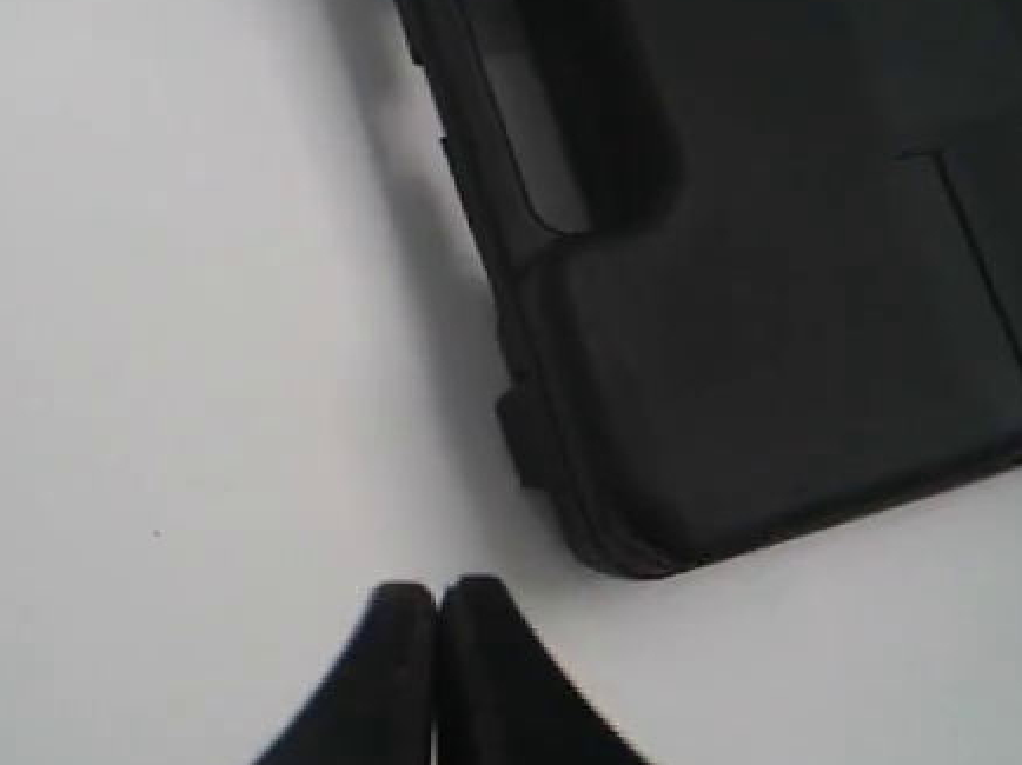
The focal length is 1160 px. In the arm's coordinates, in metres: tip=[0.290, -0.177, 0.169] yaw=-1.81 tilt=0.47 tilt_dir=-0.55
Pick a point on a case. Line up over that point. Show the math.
Case: pixel (872, 123)
Going straight down, the gripper lands at: (322, 579)
Gap right in the image ≈ 0.134 m
Gap up in the image ≈ 0.117 m
Image right, in the arm's axes = (cos(yaw), sin(yaw)) = (cos(-1.81), sin(-1.81)) = (-0.237, -0.972)
Image up, in the arm's axes = (-sin(yaw), cos(yaw)) = (0.972, -0.237)
Move = gap right × image right + gap up × image up = 0.134 × (-0.237, -0.972) + 0.117 × (0.972, -0.237) = (0.082, -0.158) m
Target = tip + move = (0.290, -0.177) + (0.082, -0.158) = (0.372, -0.335) m
Distance to move = √(0.082² + (-0.158)²) = 0.178 m
Lined up before moving (within 0.02 m)? 0.178 ≥ 0.02, so no
